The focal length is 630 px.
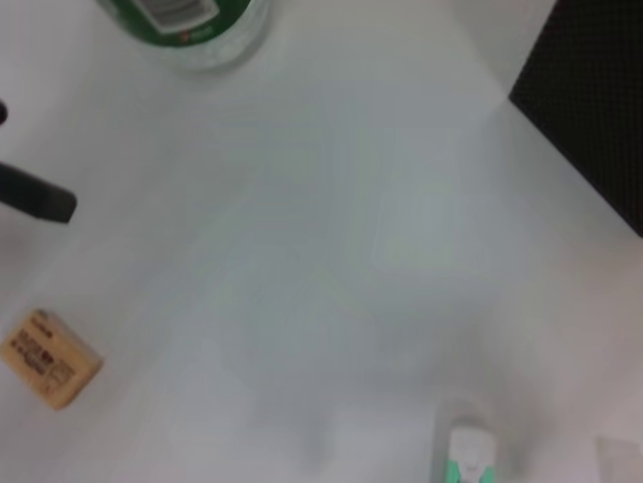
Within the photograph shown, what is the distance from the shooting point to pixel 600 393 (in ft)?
0.718

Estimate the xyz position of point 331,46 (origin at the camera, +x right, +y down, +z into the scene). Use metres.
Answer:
(0.004, -0.076, 0.246)

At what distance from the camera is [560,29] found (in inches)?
6.84

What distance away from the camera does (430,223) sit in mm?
233

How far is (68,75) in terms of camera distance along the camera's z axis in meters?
0.257

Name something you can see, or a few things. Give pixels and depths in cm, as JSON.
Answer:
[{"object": "pen holder", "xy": [600, 99], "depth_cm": 18.1}, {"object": "eraser", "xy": [51, 358], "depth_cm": 23.1}]

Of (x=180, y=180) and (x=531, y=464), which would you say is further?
(x=180, y=180)

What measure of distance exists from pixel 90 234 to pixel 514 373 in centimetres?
16.8

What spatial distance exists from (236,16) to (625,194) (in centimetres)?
14.4

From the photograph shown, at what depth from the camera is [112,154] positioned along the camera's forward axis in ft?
0.822

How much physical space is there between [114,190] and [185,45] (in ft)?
0.214

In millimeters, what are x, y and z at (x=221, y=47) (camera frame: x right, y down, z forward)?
(-36, -71, 230)

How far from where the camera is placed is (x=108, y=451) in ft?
0.771

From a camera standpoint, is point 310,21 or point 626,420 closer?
point 626,420

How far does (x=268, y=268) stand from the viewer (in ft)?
0.779

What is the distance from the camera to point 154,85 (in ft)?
0.829

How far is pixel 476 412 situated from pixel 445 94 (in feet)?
0.386
